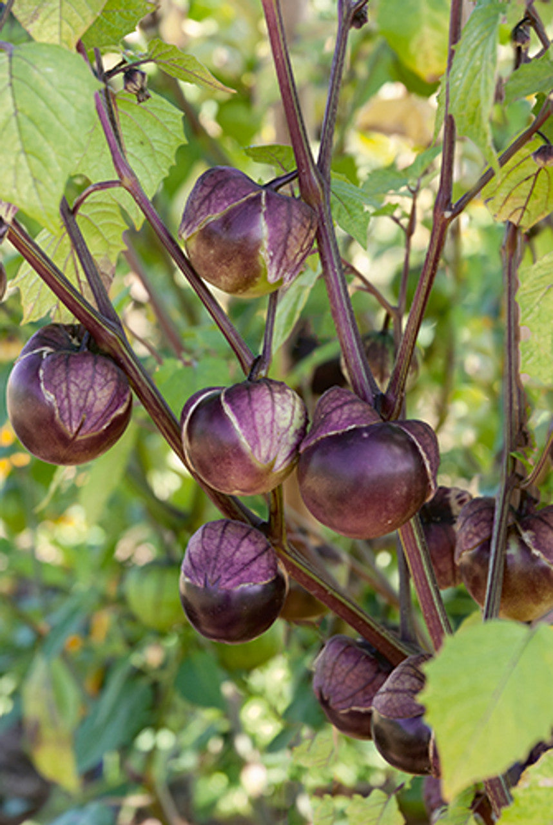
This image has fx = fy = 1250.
Edge to edge, the ripe purple fruit at (364, 468) spans four centimetres.
Relative to the camera, the purple stem at (172, 242) sits at a depth of forty-one centimetres.
The estimate for the length of the purple stem at (172, 242) is ten centimetres.
In this image, the depth of the ripe purple fruit at (364, 468) is roughly thirty-eight centimetres.
